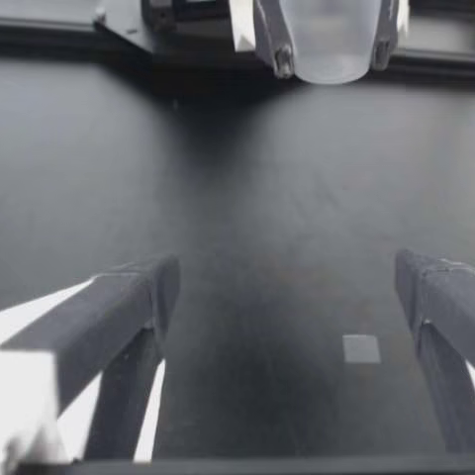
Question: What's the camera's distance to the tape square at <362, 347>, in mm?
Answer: Approximately 332 mm.

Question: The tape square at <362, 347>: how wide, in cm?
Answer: roughly 1.9 cm

